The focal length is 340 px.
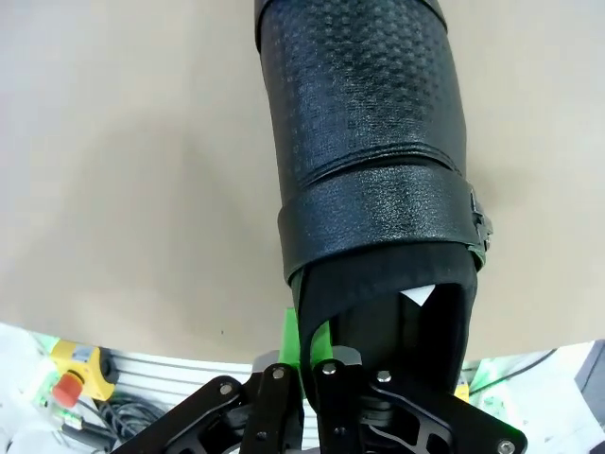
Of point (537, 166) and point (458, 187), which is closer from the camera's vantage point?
point (458, 187)

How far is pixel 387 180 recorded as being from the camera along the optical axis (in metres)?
0.09

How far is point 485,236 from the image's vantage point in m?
0.10

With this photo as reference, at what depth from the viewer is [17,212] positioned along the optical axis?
0.18 metres

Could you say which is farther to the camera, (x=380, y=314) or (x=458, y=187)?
(x=380, y=314)

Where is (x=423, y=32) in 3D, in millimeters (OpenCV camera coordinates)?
(43, -74, 107)

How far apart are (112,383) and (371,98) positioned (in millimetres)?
500

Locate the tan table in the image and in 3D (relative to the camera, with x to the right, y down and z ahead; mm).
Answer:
(124, 189), at (-105, -25, 180)

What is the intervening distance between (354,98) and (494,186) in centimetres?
12.5

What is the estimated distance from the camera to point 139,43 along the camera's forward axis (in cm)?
14.7

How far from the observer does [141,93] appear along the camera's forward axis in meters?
0.16

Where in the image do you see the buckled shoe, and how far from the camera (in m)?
(369, 142), 0.096 m

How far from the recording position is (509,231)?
190mm

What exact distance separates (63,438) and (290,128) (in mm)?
822

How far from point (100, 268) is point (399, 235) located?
19.7 cm

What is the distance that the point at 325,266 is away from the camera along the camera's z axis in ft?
0.32

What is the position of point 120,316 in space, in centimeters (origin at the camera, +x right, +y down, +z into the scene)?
(-13.2, 6.0, 21.6)

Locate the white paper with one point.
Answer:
(418, 296)

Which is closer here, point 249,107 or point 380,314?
point 380,314

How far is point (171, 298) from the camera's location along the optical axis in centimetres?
20.9
